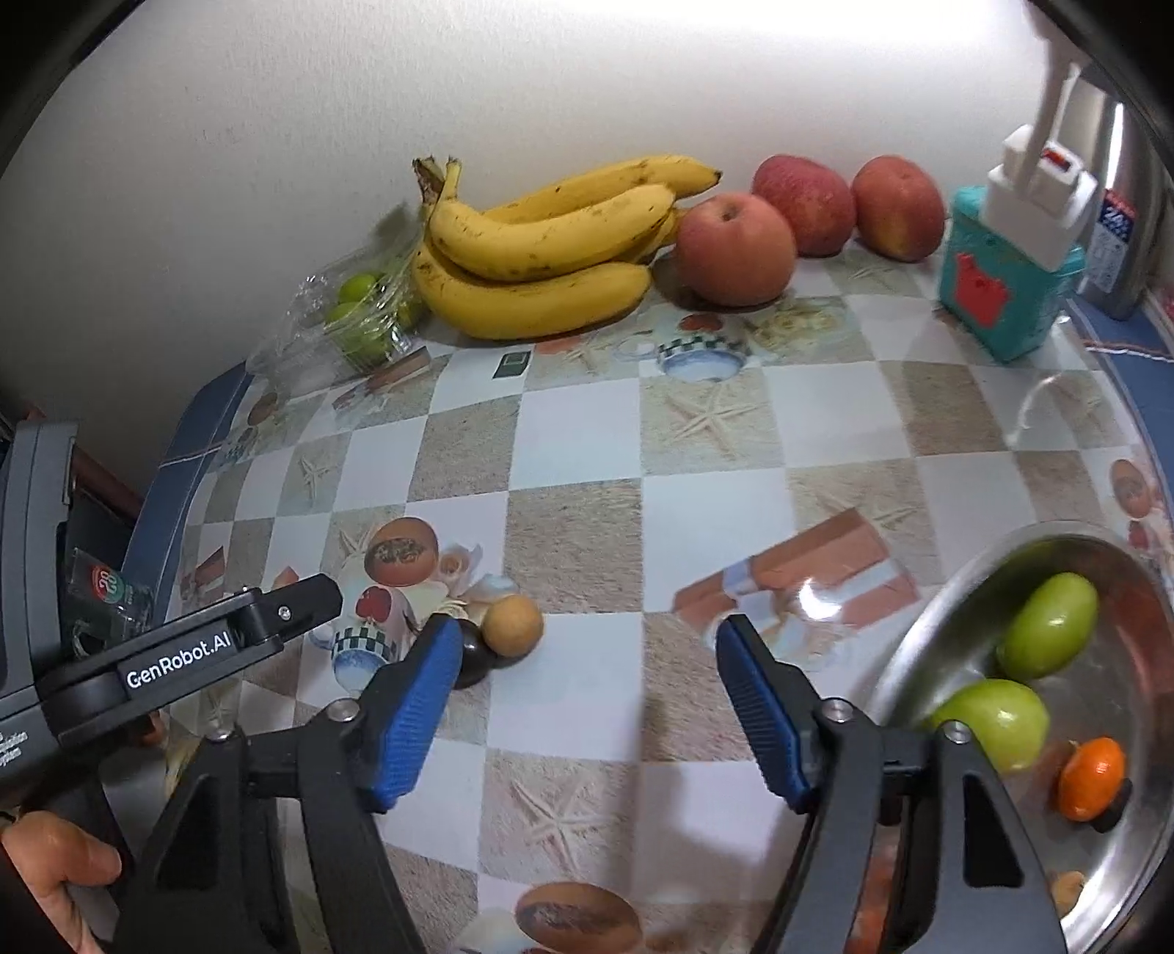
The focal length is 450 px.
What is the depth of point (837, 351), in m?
0.21
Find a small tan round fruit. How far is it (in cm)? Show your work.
Location: (511, 627)
Endpoints: (492, 604), (533, 646)
Apparent size = sqrt((533 - 492)^2 + (646 - 604)^2) = 59 px
Real size: about 2.4 cm
Depth = focal length * real size / apparent size = 450 * 2.4 / 59 = 18.3 cm
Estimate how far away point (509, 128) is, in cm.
25.7
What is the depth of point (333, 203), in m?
0.31
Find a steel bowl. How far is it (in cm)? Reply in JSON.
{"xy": [939, 660], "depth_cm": 12.3}
